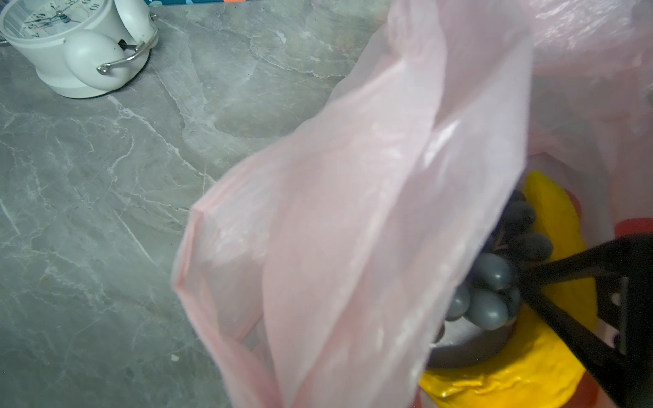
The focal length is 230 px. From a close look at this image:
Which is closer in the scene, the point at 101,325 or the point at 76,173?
the point at 101,325

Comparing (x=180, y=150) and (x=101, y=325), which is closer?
(x=101, y=325)

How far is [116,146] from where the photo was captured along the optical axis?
22.7 cm

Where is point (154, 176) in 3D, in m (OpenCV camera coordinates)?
(-0.148, -0.025, 0.212)

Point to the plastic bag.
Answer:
[353, 211]

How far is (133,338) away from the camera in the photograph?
163 millimetres

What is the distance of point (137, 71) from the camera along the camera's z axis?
0.854ft

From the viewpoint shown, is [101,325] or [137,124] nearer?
[101,325]

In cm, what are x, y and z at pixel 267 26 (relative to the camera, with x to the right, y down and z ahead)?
(-6.0, -21.6, 29.4)

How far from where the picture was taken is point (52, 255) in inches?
7.36

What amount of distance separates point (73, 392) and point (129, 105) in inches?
9.52

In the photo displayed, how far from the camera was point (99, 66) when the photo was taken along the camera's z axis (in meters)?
0.218

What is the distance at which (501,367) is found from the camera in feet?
0.344

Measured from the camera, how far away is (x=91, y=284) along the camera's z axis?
0.582 feet

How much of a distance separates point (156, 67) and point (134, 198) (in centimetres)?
16.3

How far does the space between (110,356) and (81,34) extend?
0.265 m

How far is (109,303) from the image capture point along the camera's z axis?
172 mm

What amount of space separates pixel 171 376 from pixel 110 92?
28.2cm
